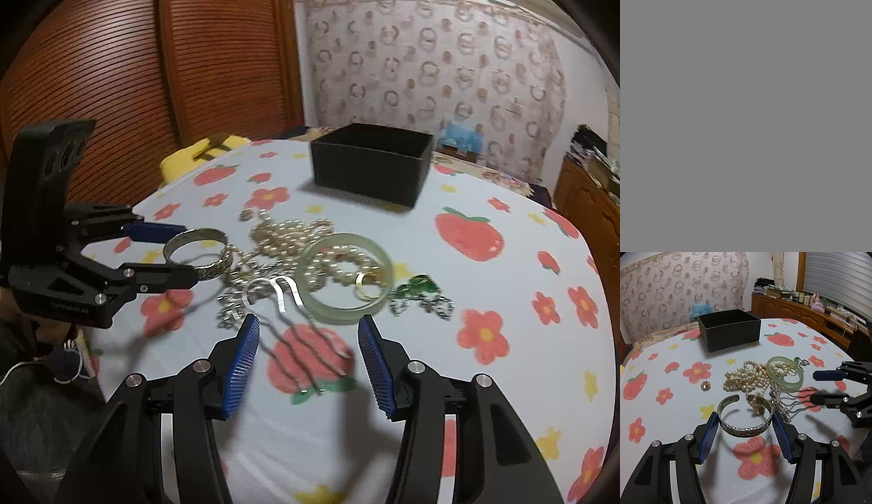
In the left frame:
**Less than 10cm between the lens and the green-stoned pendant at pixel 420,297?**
No

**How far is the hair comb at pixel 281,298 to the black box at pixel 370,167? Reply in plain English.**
Looks like 16.3cm.

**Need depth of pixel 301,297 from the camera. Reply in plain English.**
About 16.6cm.

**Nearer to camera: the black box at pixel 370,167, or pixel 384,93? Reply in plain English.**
The closer one is the black box at pixel 370,167.

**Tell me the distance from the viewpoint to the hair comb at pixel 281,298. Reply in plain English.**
16.7cm or so.

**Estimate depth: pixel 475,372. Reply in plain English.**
It's about 10.8cm away.

